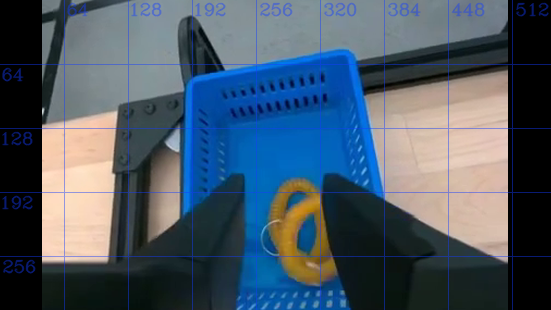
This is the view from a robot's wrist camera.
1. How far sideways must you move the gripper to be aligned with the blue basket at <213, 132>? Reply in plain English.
0.035 meters left.
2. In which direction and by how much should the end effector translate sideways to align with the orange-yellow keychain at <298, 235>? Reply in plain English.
From here, 0.023 meters right.
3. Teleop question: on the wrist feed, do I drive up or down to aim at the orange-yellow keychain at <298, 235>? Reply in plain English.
Shift down, then it points at the orange-yellow keychain at <298, 235>.
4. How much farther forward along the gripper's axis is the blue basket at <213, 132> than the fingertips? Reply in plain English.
0.141 meters in the pointing direction.
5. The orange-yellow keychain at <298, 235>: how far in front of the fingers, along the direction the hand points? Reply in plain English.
About 0.098 meters along the axis.
